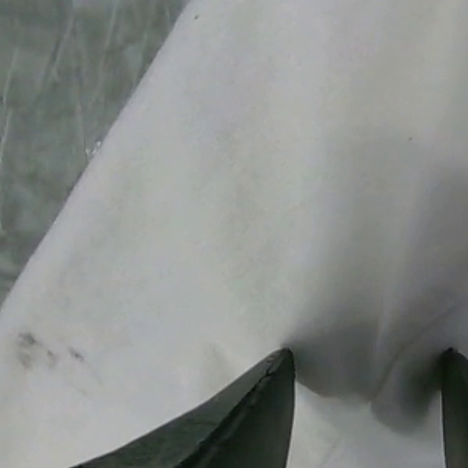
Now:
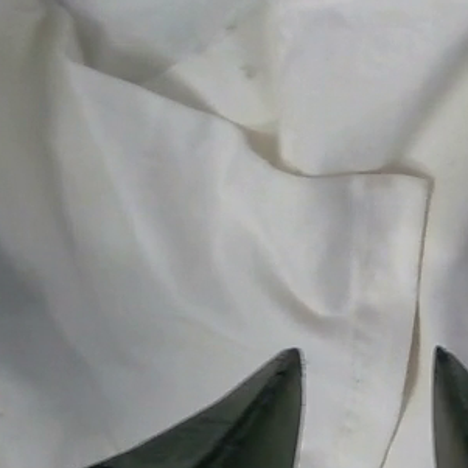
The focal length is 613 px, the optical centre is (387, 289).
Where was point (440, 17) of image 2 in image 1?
out of view
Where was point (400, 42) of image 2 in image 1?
out of view
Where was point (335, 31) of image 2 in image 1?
out of view
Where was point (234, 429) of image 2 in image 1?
on the gripper
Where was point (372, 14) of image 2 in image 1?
out of view
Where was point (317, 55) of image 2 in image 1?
out of view
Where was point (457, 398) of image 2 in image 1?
on the gripper
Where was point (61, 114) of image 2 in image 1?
out of view
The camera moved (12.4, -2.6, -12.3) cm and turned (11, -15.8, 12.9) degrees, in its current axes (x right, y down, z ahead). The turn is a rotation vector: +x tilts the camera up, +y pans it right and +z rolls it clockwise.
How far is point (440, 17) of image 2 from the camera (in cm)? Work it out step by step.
Same point in image 1: out of view, so can't triangulate
Estimated depth ≈ 17.0 cm
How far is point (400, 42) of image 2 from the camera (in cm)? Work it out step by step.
Same point in image 1: out of view, so can't triangulate
Estimated depth ≈ 17.6 cm
